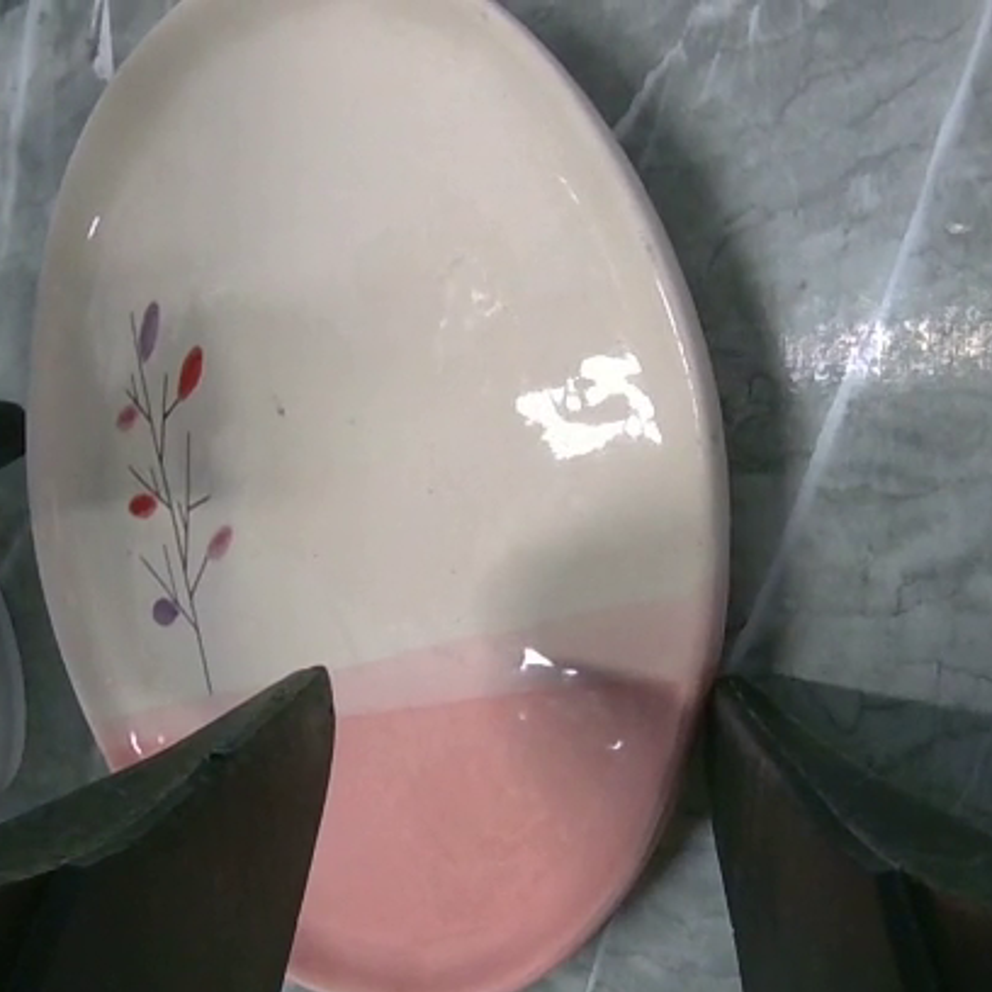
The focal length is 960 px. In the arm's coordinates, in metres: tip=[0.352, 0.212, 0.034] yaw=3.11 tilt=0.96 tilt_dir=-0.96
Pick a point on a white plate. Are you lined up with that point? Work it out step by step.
White plate: pixel (426, 480)
Spot straight below the gripper: (569, 678)
Offset right in the picture ≈ -0.032 m
Offset up in the picture ≈ 0.032 m
Picture right, in the arm's axes = (cos(yaw), sin(yaw)) = (cos(3.11), sin(3.11)) = (-1.000, 0.032)
Picture up, in the arm's axes = (-sin(yaw), cos(yaw)) = (-0.032, -1.000)
Move = offset right * picture right + offset up * picture up = -0.032 * (-1.000, 0.032) + 0.032 * (-0.032, -1.000) = (0.031, -0.033) m
New position = tip + move = (0.352, 0.212) + (0.031, -0.033) = (0.383, 0.179) m
Length of the move = sqrt(0.031^2 + (-0.033)^2) = 0.045 m
Lined up (within 0.02 m)? 0.045 >= 0.02, so no
